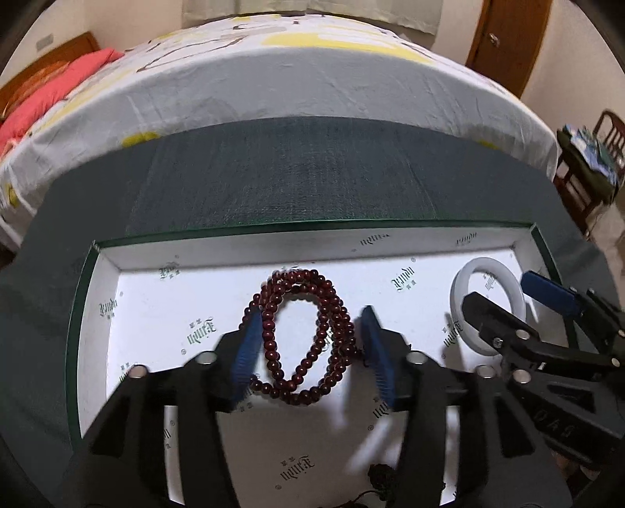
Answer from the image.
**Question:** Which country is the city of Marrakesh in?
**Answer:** Morocco

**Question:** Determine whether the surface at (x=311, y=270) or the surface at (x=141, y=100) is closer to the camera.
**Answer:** the surface at (x=311, y=270)

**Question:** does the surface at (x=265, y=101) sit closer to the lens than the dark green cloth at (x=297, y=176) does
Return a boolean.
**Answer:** false

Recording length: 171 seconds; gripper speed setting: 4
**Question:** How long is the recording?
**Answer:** The recording is 171 seconds long.

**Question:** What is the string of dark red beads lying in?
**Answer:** The beads are lying in a shallow white box with a dark green edge.

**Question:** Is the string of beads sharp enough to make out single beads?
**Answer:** Yes, the single beads can be made out clearly.

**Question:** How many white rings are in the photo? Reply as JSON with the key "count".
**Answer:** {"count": 1}

